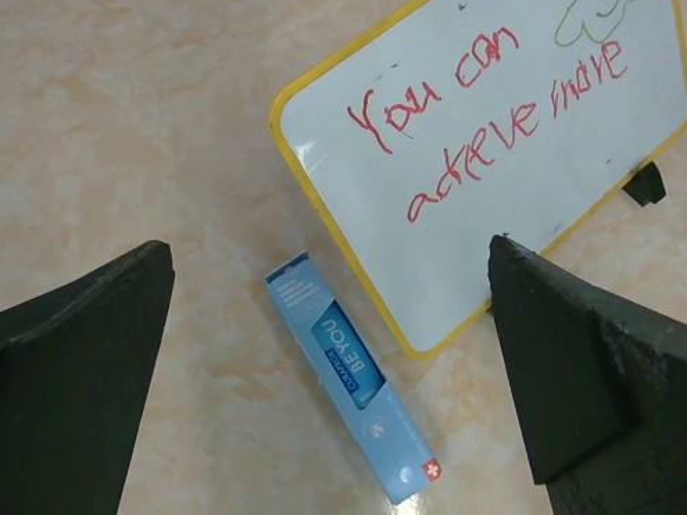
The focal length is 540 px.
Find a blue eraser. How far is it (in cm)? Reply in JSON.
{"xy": [397, 453], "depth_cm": 33.1}
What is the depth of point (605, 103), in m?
0.373
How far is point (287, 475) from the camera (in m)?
0.359
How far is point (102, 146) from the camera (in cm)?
47.1
